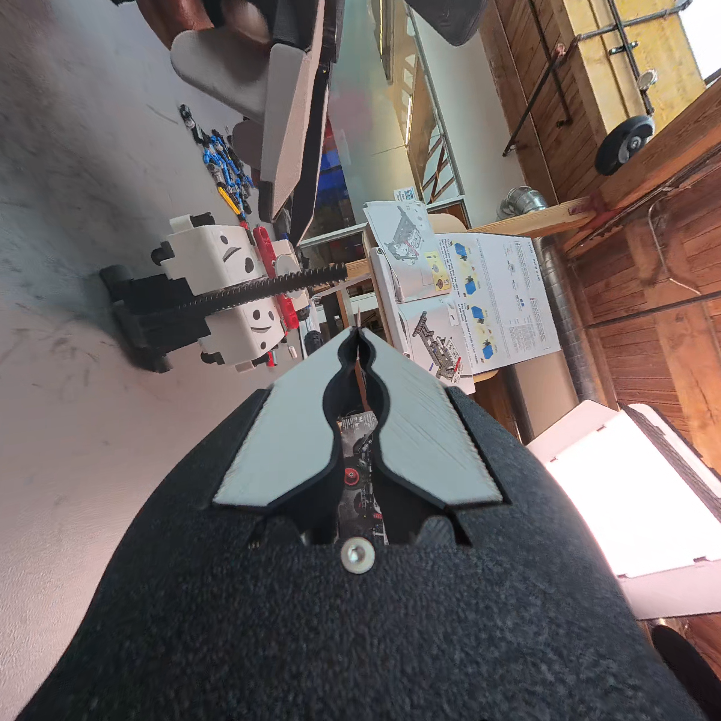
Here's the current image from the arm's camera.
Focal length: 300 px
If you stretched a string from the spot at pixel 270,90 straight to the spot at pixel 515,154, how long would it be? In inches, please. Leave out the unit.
201.3

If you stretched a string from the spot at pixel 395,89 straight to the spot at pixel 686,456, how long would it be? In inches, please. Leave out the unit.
231.7

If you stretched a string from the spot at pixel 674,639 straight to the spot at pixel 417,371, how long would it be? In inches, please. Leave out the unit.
80.4

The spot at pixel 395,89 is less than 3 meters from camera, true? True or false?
false

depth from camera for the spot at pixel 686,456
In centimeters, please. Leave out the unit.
41.5

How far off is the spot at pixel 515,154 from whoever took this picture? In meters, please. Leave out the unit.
3.997

